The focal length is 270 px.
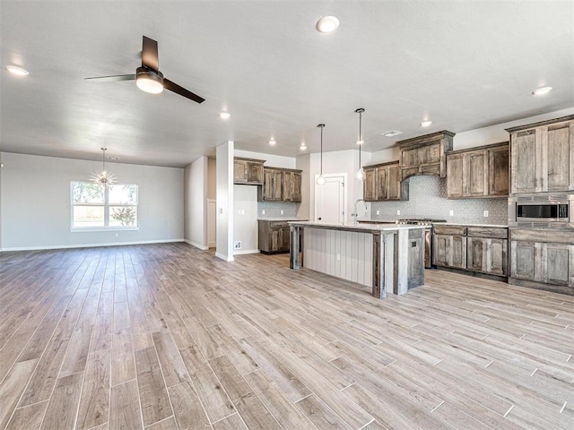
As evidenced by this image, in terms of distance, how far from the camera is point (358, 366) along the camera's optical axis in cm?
204

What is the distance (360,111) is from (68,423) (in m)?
4.64

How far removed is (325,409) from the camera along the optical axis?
1.60 metres

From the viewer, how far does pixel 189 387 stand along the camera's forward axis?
1.80 m

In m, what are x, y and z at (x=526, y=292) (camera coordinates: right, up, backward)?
(3.51, -1.14, -3.90)

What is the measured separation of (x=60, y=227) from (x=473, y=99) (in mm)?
10786

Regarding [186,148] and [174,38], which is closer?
[174,38]

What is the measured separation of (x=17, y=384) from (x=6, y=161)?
341 inches

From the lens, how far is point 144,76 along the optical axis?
227cm

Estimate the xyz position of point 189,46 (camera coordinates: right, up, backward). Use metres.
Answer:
(-0.94, 1.64, -2.58)

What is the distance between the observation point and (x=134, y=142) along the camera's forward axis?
6.26 meters

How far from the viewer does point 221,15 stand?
217 centimetres

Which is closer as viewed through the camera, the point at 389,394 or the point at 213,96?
the point at 389,394

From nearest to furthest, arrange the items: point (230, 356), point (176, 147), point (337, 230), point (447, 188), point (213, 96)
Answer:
point (230, 356)
point (213, 96)
point (337, 230)
point (447, 188)
point (176, 147)

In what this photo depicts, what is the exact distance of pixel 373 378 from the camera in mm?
1905

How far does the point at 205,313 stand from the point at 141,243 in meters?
7.48

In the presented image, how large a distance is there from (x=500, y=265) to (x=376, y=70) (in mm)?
3875

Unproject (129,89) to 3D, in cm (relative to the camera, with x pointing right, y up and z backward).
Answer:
(-207, 166, -349)

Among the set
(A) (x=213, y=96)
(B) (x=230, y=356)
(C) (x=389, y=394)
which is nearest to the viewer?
(C) (x=389, y=394)

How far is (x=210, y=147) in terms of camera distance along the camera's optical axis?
685cm

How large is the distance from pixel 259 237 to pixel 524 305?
5.69 metres

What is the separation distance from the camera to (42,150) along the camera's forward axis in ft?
23.1

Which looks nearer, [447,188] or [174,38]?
[174,38]
